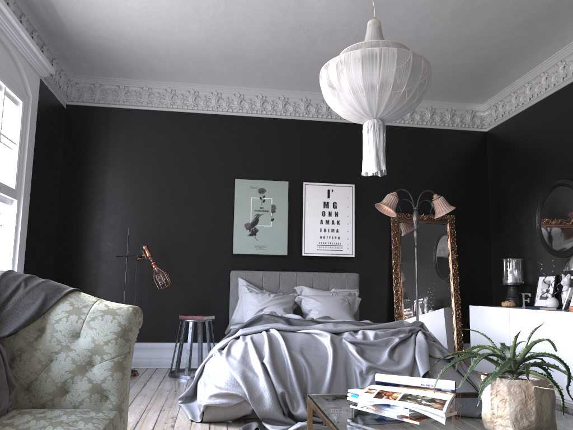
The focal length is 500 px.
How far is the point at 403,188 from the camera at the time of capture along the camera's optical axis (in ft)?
24.1

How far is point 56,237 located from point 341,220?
389 cm

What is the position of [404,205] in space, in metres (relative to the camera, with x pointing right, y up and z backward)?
(1.75, 0.29, -7.32)

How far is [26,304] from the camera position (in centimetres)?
262

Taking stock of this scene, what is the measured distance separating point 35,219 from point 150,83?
2431 millimetres

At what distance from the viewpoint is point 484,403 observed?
69.5 inches

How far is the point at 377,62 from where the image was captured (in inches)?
125

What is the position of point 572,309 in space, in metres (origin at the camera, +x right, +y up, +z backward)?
(2.76, -0.82, -4.78)

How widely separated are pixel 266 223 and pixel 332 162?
52.5 inches

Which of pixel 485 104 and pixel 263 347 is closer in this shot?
pixel 263 347

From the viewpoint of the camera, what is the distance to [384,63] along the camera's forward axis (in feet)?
10.4

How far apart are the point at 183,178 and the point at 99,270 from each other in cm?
166

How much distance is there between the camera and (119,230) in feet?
22.0

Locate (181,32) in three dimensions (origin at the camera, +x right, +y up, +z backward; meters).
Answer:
(-1.19, 2.17, -5.60)

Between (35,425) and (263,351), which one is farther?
(263,351)

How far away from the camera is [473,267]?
7.35m

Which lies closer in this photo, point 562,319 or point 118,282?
point 562,319

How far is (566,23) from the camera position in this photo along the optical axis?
5.28 metres

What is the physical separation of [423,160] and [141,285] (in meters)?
4.45

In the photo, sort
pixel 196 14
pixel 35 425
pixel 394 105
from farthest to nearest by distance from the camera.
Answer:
pixel 196 14, pixel 394 105, pixel 35 425

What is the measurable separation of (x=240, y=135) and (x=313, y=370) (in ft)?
13.3

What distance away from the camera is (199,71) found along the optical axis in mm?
6595

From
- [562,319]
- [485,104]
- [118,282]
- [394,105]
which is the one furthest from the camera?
[485,104]
